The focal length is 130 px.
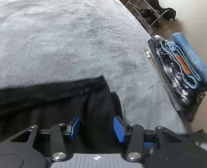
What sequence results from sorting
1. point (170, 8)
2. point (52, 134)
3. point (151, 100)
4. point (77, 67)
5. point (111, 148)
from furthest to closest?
point (170, 8) → point (151, 100) → point (77, 67) → point (111, 148) → point (52, 134)

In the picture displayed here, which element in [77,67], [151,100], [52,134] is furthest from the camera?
[151,100]

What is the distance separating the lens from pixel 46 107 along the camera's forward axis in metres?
0.16

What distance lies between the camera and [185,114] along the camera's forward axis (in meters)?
0.31

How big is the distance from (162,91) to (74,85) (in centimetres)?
25.1

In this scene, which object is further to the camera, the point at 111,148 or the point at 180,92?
the point at 180,92

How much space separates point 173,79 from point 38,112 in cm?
33.1

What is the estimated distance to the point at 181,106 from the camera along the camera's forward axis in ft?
1.01

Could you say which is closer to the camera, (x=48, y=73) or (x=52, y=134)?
(x=52, y=134)

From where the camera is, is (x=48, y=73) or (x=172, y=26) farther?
(x=172, y=26)

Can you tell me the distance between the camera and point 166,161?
5.2 cm

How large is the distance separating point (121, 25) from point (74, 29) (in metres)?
0.20

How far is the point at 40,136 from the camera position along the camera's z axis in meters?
0.09

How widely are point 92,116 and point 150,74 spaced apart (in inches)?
9.13

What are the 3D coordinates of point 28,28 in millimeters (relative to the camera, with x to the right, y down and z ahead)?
(-147, -113, 204)

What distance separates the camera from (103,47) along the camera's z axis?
286 mm

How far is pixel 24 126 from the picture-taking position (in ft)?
0.43

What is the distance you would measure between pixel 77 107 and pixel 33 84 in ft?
0.24

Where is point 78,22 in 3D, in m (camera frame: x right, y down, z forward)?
(-0.059, -0.154, 0.289)

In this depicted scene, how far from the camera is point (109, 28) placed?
1.138 ft

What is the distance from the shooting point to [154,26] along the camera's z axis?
1205 mm

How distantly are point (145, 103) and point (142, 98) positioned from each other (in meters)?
0.01

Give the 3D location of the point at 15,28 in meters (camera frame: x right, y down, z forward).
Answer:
(-0.169, -0.111, 0.188)
